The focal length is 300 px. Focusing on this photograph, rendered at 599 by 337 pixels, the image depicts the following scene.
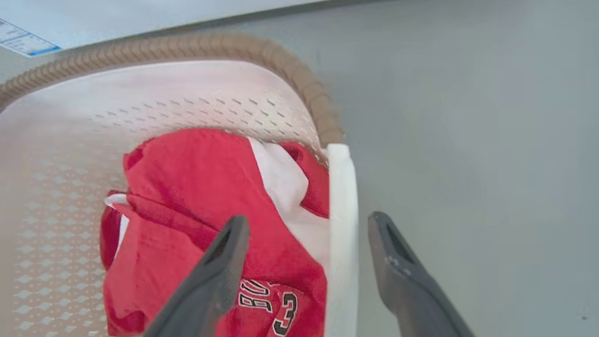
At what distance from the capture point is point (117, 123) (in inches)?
8.13

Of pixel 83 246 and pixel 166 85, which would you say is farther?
pixel 83 246

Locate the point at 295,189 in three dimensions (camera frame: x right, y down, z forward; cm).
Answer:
(-0.1, 1.4, 18.7)

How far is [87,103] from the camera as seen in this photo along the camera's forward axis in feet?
0.608

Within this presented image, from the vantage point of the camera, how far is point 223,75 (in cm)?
15.2

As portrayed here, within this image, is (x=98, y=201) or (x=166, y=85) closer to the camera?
(x=166, y=85)

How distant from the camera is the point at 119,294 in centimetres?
20.7

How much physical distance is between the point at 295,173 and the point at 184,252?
8.8 centimetres

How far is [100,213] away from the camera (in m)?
0.243

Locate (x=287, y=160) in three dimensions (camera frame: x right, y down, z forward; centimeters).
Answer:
(-0.7, -0.5, 19.0)

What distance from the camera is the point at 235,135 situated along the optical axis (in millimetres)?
199

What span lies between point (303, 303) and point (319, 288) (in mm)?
16

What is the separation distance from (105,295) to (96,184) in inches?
3.36

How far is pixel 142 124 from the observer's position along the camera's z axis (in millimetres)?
207

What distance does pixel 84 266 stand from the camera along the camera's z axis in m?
0.235

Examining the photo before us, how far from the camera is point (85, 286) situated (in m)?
0.234

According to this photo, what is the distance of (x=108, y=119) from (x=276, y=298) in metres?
0.165

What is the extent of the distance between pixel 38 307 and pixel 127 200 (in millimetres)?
105

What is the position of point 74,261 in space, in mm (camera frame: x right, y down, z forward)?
(-177, 73, 231)

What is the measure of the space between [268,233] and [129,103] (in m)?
0.121
